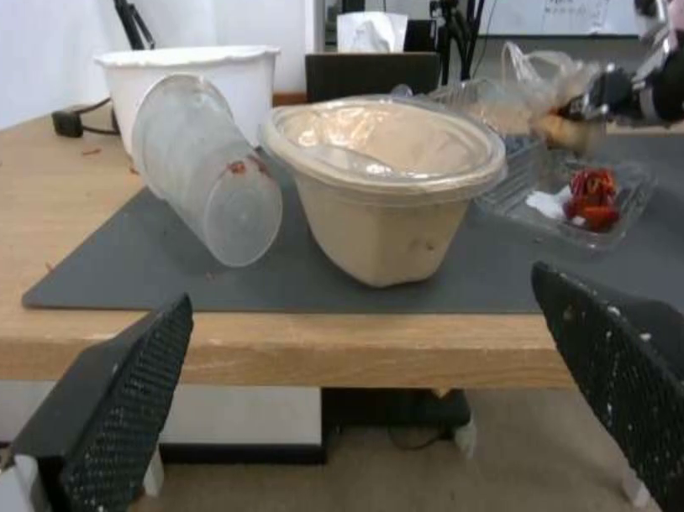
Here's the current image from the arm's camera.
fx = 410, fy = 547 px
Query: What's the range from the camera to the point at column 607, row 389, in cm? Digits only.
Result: 9.1
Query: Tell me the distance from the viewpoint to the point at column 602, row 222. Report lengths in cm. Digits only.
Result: 34.1
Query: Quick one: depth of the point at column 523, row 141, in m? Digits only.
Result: 0.490
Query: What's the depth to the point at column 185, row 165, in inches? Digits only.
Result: 11.3
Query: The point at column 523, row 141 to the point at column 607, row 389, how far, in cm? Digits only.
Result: 44.6
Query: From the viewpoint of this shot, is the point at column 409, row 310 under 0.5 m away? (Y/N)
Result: Y.
